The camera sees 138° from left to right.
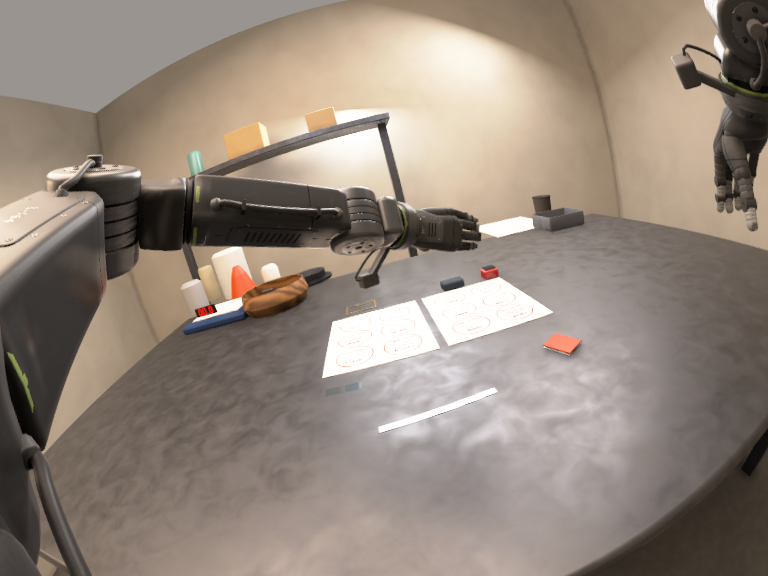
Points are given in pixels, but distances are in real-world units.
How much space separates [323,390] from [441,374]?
238 millimetres

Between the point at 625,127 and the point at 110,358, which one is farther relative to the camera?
the point at 625,127

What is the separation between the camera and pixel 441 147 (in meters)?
2.088

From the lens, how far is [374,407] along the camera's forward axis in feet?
1.726

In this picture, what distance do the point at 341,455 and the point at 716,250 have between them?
125.0cm

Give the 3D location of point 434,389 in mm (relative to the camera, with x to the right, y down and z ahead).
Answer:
(88, 177, 533)

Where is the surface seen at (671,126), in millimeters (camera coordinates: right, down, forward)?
(2047, -1150, 1396)

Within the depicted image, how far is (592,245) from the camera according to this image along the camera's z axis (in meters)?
1.026

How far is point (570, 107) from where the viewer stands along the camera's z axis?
79.93 inches

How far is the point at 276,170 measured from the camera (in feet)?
6.720

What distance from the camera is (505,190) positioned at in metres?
2.204

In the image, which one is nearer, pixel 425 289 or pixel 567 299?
pixel 567 299

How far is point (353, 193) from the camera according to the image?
36.0 cm

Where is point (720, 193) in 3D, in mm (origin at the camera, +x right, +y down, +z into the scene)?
(382, -107, 204)

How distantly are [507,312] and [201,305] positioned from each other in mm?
1613

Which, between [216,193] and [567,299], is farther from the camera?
[567,299]

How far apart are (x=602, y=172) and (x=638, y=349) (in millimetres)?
2542

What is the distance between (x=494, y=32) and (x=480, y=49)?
23.5cm

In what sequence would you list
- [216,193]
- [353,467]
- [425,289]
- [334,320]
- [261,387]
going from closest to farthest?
[216,193], [353,467], [261,387], [334,320], [425,289]

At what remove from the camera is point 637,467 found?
248mm

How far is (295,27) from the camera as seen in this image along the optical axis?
5.697 ft

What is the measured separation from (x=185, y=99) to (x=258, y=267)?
1482 millimetres

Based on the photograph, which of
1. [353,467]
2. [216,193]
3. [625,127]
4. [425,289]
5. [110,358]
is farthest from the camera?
[625,127]
